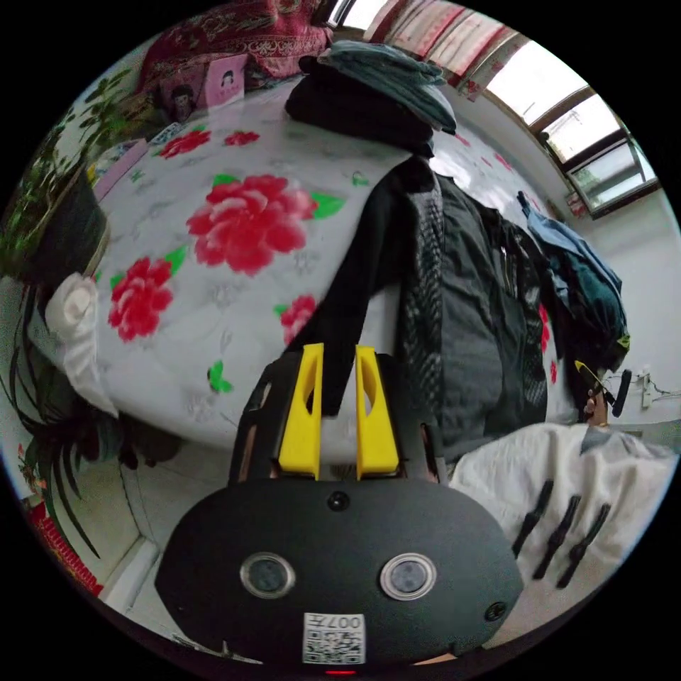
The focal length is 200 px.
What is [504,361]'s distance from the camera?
370 millimetres

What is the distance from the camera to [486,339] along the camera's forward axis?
0.356 metres

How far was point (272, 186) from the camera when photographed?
284 mm

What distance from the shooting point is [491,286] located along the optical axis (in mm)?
379

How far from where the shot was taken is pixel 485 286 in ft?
1.239

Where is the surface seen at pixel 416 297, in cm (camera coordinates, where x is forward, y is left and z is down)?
(29.0, -11.2, -7.7)

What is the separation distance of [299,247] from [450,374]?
12.94 inches

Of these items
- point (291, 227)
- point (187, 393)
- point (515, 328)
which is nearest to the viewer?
point (187, 393)

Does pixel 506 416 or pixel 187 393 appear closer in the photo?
pixel 187 393

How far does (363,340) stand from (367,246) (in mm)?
155

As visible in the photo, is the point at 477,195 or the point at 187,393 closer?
the point at 187,393

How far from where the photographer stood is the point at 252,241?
26.7 centimetres

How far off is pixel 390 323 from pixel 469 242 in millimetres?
290

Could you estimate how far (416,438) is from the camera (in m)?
0.069

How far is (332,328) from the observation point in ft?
0.899

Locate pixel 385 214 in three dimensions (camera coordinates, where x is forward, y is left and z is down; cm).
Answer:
(30.3, -7.4, -23.4)

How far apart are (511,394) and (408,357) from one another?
315 millimetres

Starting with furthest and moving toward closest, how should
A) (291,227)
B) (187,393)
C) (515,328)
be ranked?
1. (515,328)
2. (291,227)
3. (187,393)

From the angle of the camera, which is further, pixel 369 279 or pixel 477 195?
pixel 477 195

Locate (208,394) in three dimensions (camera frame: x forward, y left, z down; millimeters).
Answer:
(223, 178, 62)

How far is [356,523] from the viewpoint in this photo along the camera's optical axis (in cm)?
4.1

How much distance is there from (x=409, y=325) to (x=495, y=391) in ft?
0.841

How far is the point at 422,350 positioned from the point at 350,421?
0.151 metres
